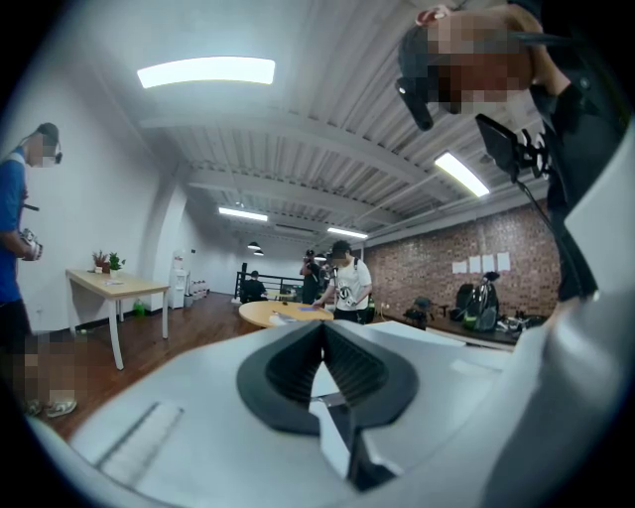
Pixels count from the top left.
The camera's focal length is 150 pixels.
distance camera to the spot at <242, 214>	3.11m
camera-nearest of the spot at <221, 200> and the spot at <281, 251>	The spot at <221, 200>
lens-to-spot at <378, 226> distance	4.38m
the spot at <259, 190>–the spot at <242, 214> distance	0.85m
